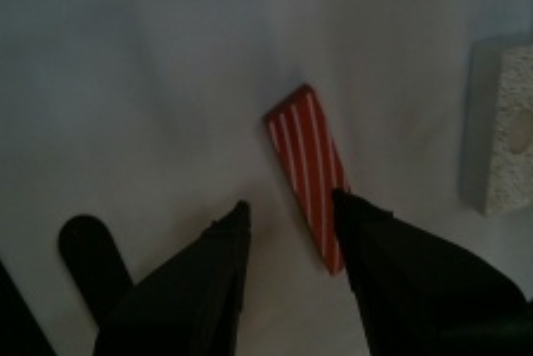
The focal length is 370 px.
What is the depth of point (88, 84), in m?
0.155
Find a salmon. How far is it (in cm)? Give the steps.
Location: (309, 164)
Edge pixels: (293, 190), (341, 170)
Apparent size = sqrt((341 - 293)^2 + (190 - 170)^2) = 52 px
True size: about 2.6 cm
Depth = focal length * true size / apparent size = 370 * 2.6 / 52 = 18.5 cm
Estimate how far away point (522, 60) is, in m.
0.183
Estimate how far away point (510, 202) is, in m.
0.207
